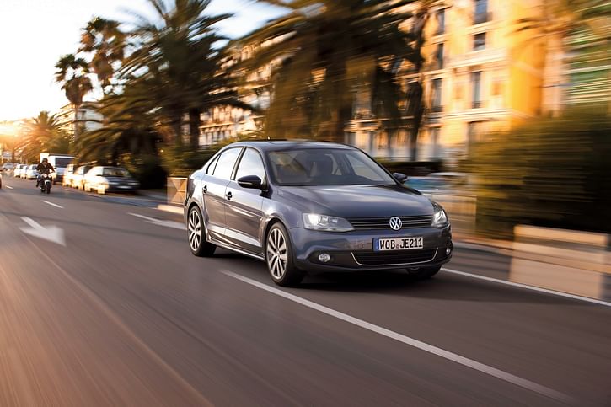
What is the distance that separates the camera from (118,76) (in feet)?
115

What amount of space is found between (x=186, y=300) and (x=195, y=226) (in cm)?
325

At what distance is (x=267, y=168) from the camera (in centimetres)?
783

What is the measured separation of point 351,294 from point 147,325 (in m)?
2.13

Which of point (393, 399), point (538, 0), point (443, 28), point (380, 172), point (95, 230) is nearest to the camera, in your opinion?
point (393, 399)

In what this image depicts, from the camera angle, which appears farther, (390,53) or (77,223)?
(390,53)

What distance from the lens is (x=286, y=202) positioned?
279 inches

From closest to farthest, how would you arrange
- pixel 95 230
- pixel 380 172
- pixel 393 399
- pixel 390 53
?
1. pixel 393 399
2. pixel 380 172
3. pixel 95 230
4. pixel 390 53

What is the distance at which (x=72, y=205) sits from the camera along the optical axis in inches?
820

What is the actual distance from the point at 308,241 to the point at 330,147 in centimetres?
203

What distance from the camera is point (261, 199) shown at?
24.8 feet

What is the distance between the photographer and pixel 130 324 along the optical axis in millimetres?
5309

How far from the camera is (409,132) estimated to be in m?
22.7

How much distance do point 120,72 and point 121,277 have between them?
29294 millimetres

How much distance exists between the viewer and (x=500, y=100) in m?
42.2

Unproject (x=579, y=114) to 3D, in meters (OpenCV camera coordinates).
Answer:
(4.73, -1.54, 11.61)

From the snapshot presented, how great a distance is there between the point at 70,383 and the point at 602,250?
268 inches

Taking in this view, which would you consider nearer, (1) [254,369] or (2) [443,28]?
(1) [254,369]

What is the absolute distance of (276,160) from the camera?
798 cm

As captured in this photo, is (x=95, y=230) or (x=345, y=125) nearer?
(x=95, y=230)

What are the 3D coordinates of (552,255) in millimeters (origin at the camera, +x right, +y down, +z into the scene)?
(3275, 693, 8914)

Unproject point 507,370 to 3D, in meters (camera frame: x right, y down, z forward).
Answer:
(1.25, 1.03, 4.16)

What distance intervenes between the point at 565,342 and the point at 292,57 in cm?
1712
